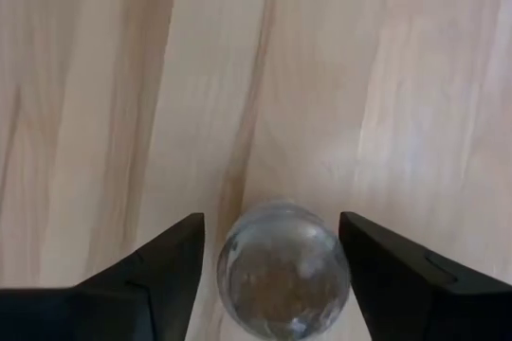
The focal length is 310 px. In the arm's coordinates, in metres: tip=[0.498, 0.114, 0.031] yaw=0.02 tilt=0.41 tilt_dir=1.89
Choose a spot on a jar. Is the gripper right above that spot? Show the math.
Jar: at (283, 270)
Going straight down, the gripper lands at: (271, 224)
Gap right in the image ≈ 0.004 m
Gap up in the image ≈ -0.010 m
Image right, in the arm's axes = (cos(yaw), sin(yaw)) = (cos(0.02), sin(0.02)) = (1.000, 0.020)
Image up, in the arm's axes = (-sin(yaw), cos(yaw)) = (-0.020, 1.000)
Move = gap right × image right + gap up × image up = 0.004 × (1.000, 0.020) + (-0.010) × (-0.020, 1.000) = (0.004, -0.010) m
New position = tip + move = (0.498, 0.114) + (0.004, -0.010) = (0.502, 0.104) m
Distance to move = √(0.004² + (-0.010)²) = 0.011 m
Lined up (within 0.02 m)? 0.011 < 0.02, so yes
